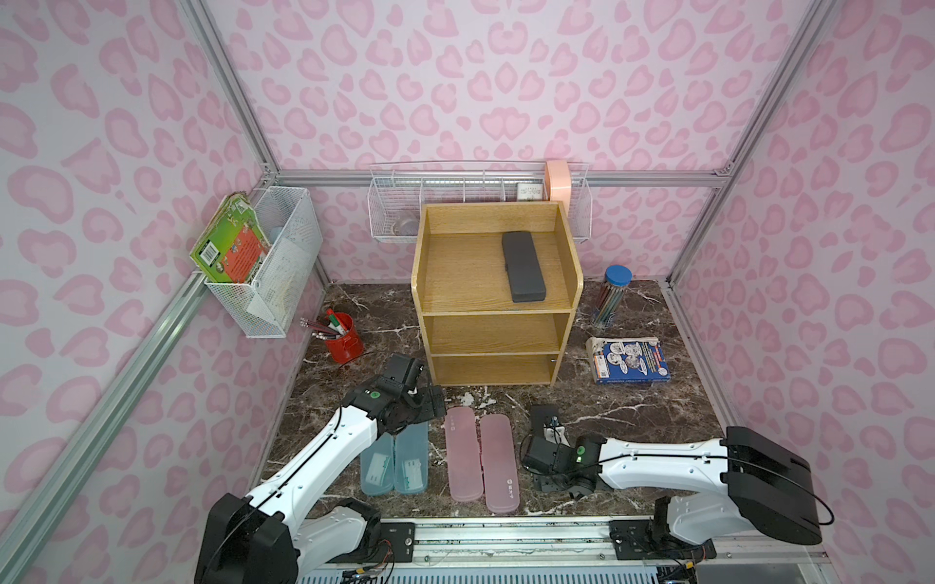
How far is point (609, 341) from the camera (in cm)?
103.7
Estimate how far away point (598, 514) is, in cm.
78.6
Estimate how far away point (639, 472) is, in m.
0.525
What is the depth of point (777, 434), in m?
0.856
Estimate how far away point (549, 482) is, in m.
0.741
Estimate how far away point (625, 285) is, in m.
0.973
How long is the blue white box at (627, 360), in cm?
21.6
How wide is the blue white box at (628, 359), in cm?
14.0
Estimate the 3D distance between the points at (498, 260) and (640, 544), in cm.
66.0
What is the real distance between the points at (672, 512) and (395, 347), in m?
0.774
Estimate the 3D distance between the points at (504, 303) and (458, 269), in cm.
14.1
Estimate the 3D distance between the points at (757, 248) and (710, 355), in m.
0.340
